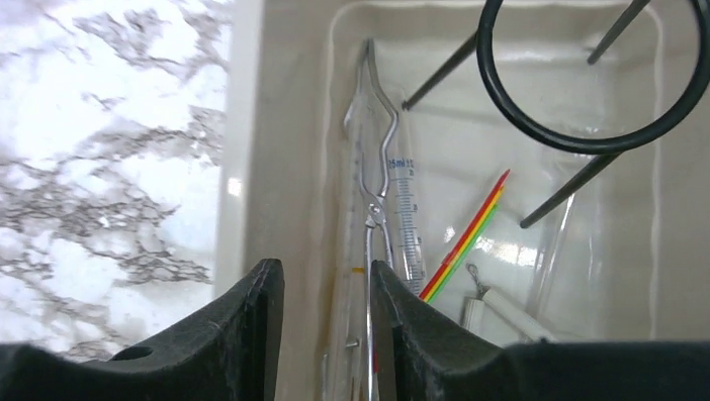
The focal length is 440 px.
**Estimate depth: pixel x=540, y=242. (Unit: cm) A rough figure will do.**
about 28 cm

**distance from camera to pixel x=555, y=107? (Unit: cm) A rough figure will do.**
about 28 cm

**depth of pixel x=455, y=105
(Unit: cm) A rough figure will do.**
about 29 cm

